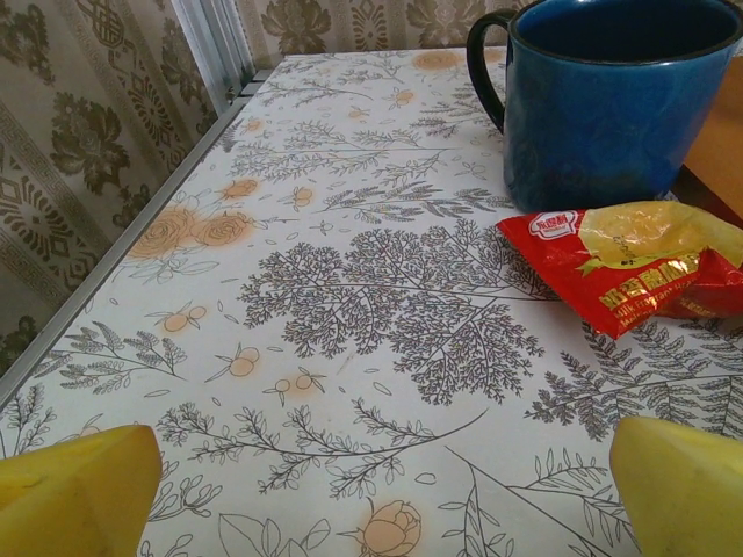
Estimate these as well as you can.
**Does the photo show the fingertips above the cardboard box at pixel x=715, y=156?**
No.

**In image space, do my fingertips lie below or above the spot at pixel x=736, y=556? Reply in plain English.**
In the photo, the fingertips are above the spot at pixel x=736, y=556.

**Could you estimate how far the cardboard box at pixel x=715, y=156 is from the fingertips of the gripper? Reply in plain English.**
The Euclidean distance from the gripper fingertips to the cardboard box at pixel x=715, y=156 is 0.236 m.

